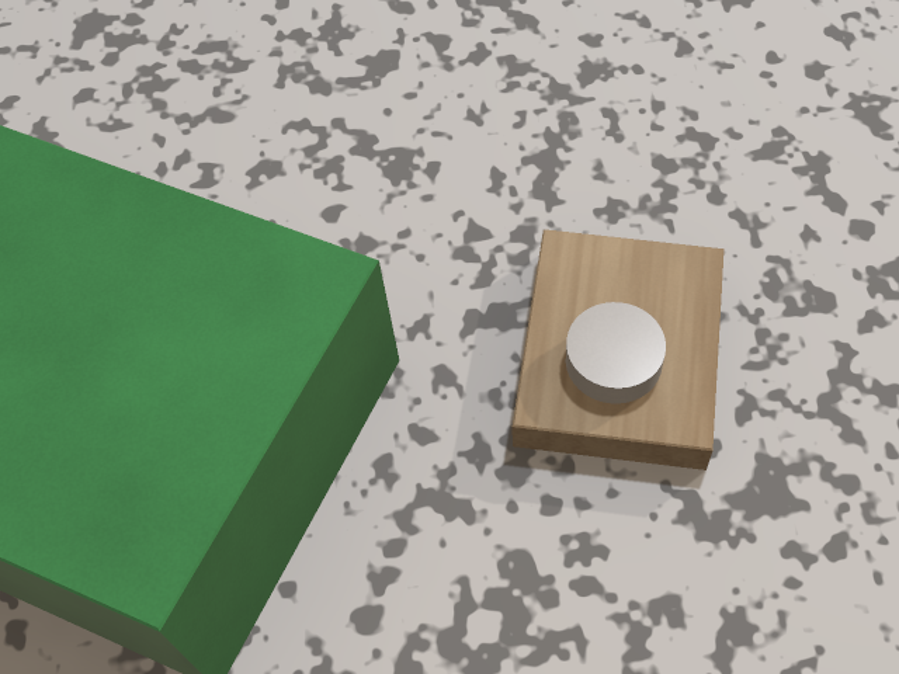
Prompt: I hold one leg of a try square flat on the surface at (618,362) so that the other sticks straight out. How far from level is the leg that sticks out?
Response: 90°

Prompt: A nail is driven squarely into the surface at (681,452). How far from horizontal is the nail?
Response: 2°

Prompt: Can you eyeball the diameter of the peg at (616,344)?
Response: 1.0 inches

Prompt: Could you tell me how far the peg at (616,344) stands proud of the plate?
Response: 0.3 inches

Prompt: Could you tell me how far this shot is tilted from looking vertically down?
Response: 31°

